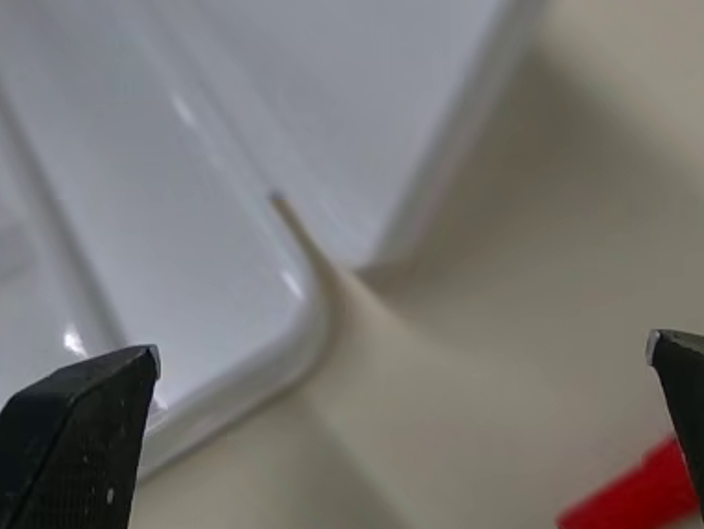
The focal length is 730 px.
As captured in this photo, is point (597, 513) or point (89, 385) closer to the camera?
point (89, 385)

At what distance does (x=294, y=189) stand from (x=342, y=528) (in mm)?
77

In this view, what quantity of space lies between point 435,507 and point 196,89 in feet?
0.393

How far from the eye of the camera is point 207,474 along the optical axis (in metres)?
0.151

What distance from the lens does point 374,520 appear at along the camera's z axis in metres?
0.144

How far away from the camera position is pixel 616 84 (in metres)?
0.172

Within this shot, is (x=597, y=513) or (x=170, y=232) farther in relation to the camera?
(x=170, y=232)

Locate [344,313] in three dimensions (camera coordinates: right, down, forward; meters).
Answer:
(-0.002, 0.011, 0.162)

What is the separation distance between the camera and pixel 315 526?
144 mm

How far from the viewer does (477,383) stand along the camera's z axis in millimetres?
153

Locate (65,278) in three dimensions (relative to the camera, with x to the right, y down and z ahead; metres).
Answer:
(-0.069, 0.004, 0.173)

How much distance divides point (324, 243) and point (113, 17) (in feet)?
0.319

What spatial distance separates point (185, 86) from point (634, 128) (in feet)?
0.369

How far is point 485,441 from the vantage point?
0.487 feet

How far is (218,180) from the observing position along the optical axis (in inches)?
6.95

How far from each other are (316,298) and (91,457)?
0.089 meters

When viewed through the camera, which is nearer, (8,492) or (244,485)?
(8,492)

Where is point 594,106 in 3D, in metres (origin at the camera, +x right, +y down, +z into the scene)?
(0.056, -0.037, 0.170)

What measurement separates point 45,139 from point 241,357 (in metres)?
0.085

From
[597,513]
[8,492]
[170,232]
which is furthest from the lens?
[170,232]

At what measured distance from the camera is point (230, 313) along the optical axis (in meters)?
0.162

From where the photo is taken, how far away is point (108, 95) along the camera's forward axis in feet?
0.634

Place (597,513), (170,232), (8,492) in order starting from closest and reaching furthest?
(8,492), (597,513), (170,232)
